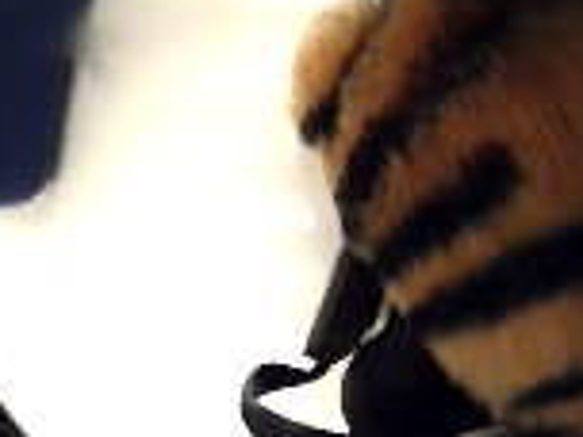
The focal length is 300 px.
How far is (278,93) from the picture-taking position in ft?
0.323

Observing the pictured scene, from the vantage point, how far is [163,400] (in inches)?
4.49

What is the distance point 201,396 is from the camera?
11.2cm

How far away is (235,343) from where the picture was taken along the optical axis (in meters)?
0.108
